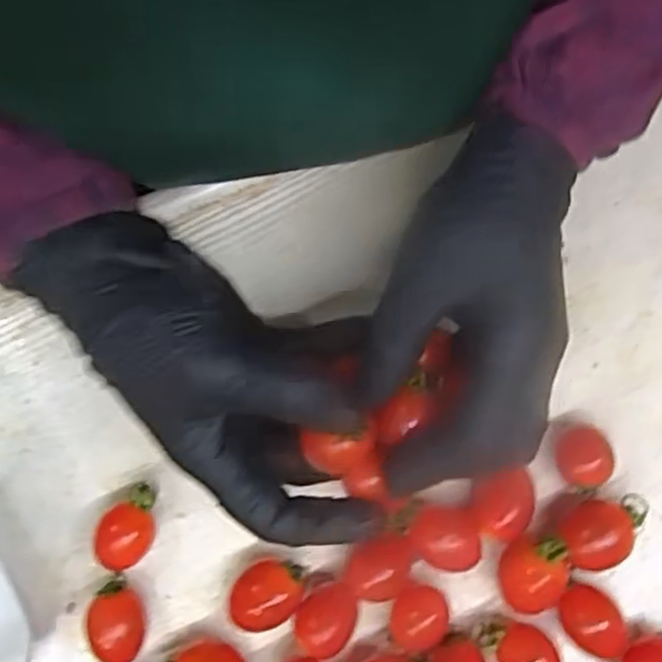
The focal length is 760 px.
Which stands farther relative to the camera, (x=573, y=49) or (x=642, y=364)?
(x=642, y=364)

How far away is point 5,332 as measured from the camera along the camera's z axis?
37.5 cm

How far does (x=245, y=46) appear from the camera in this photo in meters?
0.250

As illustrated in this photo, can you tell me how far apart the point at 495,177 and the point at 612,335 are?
0.134 meters

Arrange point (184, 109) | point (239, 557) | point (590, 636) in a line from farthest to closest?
1. point (239, 557)
2. point (590, 636)
3. point (184, 109)

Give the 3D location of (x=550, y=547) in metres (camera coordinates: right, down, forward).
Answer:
(0.089, 0.087, 0.309)

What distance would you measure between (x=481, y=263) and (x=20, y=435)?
0.232m

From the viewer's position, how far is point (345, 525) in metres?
0.285

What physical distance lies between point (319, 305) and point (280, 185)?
6.4cm

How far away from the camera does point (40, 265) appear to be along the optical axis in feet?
0.907

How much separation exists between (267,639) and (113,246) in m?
0.180

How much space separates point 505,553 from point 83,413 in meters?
0.201

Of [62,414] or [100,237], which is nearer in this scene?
[100,237]

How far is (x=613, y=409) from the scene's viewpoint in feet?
1.156

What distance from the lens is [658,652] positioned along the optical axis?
31.6 cm

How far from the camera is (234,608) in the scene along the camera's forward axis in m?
0.334

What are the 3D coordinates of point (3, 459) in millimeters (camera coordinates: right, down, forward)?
(-150, 58, 365)

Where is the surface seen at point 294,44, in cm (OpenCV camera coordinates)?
(-1.3, -9.7, 25.1)

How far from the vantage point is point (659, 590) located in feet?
1.110

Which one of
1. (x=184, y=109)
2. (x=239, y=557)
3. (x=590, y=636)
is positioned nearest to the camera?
(x=184, y=109)

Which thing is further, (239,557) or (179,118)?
(239,557)

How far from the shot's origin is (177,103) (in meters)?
0.263

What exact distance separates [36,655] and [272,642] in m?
0.099
